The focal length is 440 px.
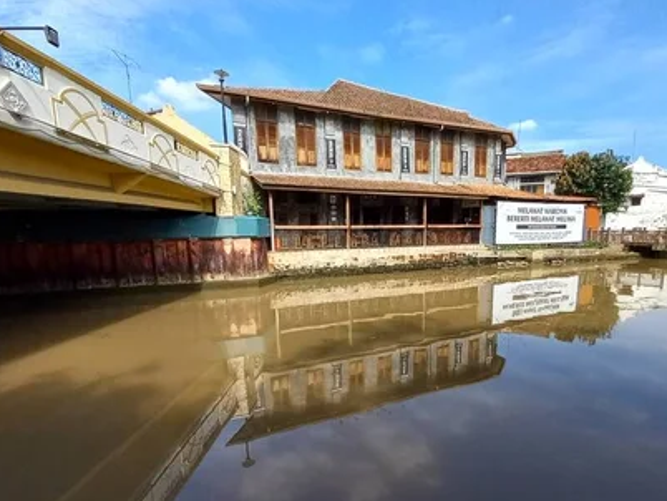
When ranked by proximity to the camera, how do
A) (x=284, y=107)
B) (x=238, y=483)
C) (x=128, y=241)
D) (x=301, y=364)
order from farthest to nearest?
(x=284, y=107) → (x=128, y=241) → (x=301, y=364) → (x=238, y=483)

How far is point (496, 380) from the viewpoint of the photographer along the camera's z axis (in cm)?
615

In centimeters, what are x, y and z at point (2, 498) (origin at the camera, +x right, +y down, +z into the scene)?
(-279, 213, 396)

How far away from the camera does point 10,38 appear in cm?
604

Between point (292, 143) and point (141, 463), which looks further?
point (292, 143)

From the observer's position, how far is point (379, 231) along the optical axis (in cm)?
1930

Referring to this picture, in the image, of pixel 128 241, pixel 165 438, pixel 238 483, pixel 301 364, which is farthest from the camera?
pixel 128 241

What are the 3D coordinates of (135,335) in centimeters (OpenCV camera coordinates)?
(-398, 178, 947)

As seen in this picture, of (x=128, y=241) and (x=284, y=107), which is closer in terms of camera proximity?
(x=128, y=241)

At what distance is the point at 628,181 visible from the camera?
86.8ft

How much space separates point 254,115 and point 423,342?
45.8 feet

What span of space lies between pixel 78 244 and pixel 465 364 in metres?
12.5

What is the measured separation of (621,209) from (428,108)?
16608mm

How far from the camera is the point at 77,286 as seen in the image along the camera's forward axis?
14600 millimetres

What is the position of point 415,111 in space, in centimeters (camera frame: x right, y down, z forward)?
(448, -728, 2405)

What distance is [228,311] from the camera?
39.4 ft

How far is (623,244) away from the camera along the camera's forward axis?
25004mm

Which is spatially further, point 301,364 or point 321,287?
point 321,287

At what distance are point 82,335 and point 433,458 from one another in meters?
8.12

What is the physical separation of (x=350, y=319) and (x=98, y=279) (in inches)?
339

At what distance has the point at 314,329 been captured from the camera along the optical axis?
9878 millimetres

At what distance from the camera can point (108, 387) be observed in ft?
21.5

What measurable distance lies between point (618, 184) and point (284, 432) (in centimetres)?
2880
